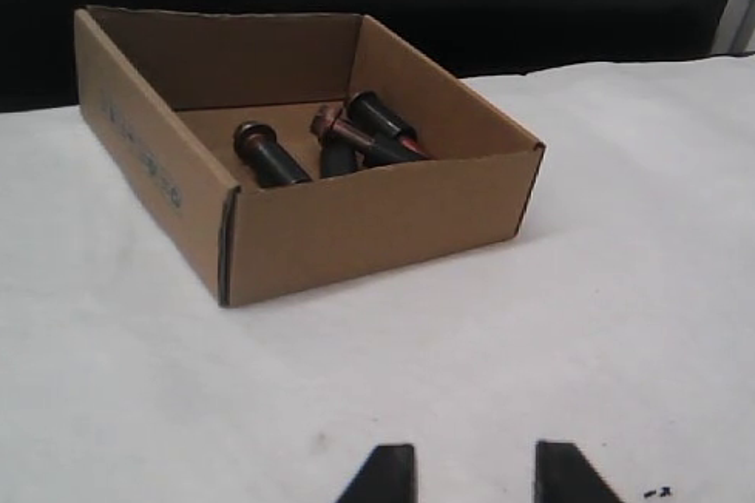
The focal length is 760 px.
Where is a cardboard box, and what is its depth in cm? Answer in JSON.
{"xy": [167, 81], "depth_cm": 37.1}
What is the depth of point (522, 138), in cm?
34.3
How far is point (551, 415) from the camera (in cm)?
27.5
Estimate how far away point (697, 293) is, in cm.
36.5
